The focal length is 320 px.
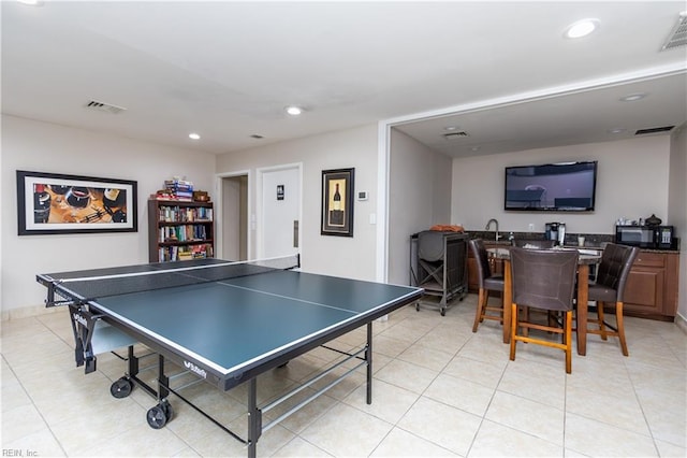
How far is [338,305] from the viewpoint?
5.77ft

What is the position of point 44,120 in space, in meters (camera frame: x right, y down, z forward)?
(-3.61, -1.30, 3.93)

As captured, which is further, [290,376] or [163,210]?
[163,210]

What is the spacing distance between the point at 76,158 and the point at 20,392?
10.4ft

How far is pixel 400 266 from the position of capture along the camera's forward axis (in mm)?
4254

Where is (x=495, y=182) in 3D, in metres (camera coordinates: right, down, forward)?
(2.54, -0.78, 5.44)

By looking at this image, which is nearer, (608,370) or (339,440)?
(339,440)

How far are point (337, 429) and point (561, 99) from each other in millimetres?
3310

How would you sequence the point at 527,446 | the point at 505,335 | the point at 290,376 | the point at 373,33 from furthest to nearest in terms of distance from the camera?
the point at 505,335, the point at 290,376, the point at 373,33, the point at 527,446

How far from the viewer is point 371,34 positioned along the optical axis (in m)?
2.06

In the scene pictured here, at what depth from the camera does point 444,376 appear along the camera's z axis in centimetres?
248

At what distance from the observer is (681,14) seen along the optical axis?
1.84 metres

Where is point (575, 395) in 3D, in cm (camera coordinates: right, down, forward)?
(159, 114, 222)

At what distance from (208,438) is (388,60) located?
2.68m

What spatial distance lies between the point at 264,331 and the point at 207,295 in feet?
2.60

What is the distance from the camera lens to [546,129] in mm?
3977

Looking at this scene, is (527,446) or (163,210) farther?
(163,210)

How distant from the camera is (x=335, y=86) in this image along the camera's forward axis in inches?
112

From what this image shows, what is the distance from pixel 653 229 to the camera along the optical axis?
3.96 metres

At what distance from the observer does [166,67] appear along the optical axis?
2.50 metres

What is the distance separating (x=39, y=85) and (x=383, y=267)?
12.2ft

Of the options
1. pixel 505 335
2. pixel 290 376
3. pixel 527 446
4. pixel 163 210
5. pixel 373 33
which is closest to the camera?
pixel 527 446

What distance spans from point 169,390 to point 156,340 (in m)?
0.83
